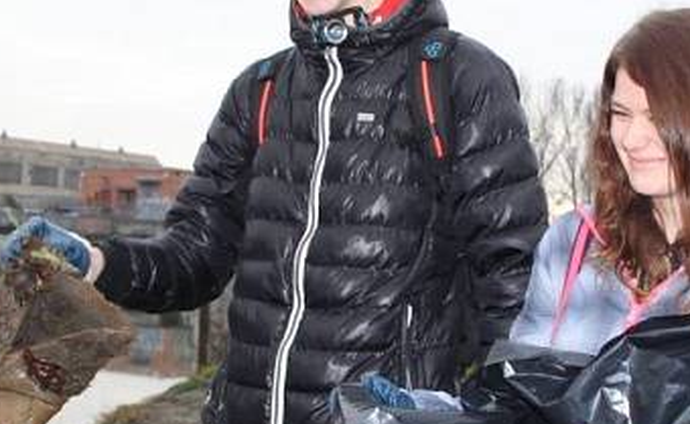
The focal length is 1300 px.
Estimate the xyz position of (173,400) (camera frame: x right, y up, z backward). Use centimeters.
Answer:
(-162, -179, -1228)

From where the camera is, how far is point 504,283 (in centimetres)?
251

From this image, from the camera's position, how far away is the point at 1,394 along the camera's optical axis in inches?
110

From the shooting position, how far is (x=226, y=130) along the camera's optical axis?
291cm

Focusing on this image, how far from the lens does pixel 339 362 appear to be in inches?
99.4

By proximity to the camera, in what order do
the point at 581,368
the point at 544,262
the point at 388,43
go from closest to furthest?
1. the point at 581,368
2. the point at 544,262
3. the point at 388,43

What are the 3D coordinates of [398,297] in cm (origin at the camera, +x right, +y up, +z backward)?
(11, -17, -255)

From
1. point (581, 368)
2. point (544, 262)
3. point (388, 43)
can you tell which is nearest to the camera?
point (581, 368)

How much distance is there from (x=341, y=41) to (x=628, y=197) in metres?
0.76

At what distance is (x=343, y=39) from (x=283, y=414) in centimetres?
75

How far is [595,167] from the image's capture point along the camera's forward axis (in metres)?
2.18

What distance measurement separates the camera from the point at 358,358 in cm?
252

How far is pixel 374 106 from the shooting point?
260 centimetres

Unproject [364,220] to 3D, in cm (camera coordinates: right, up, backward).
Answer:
(4, -2, -255)

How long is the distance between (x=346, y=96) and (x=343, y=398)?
90 centimetres

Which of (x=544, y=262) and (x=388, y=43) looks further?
(x=388, y=43)

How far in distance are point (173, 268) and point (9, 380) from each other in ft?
1.38

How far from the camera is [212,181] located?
296 cm

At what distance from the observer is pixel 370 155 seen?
8.46ft

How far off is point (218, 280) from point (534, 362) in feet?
4.11

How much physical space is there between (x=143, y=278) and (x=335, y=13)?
71 cm
